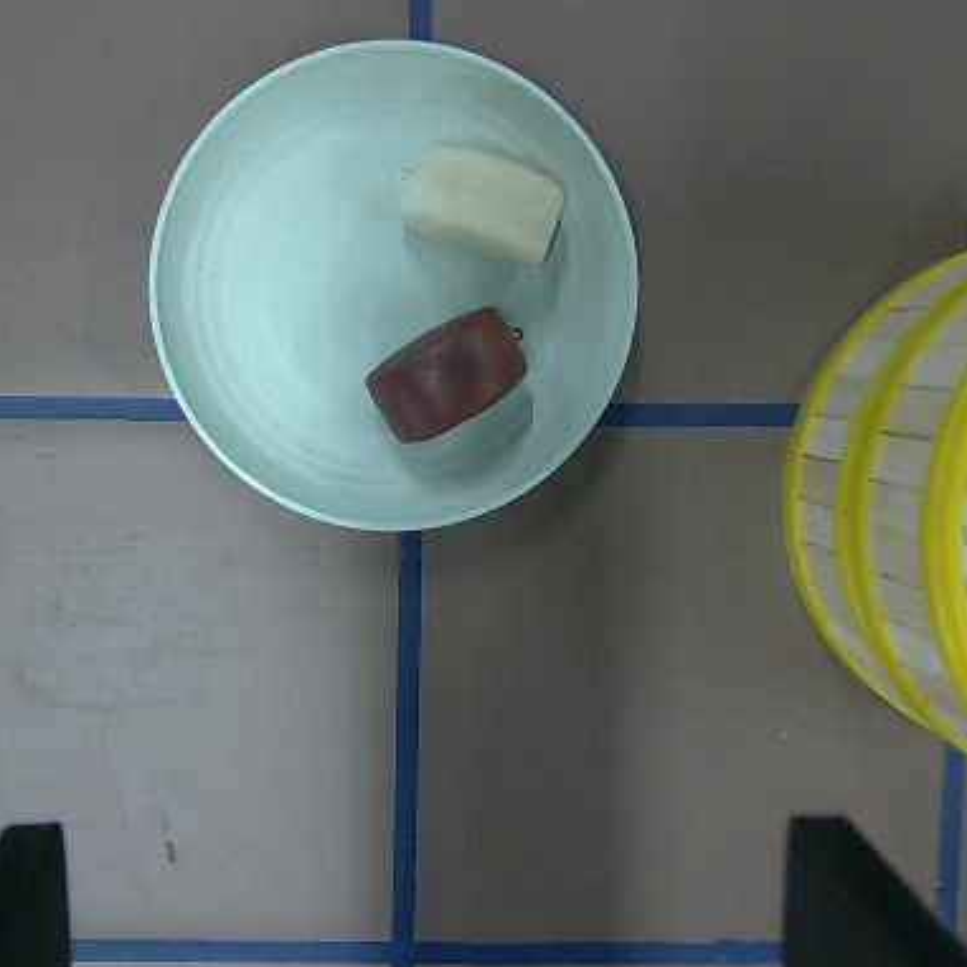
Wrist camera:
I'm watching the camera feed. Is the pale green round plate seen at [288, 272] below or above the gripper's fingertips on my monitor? In the camera image, the pale green round plate seen at [288, 272] is above the gripper's fingertips.
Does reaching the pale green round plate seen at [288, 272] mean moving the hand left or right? Left.
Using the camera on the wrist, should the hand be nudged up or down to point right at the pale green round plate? Up, in the camera frame.
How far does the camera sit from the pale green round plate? The depth is 0.499 meters.
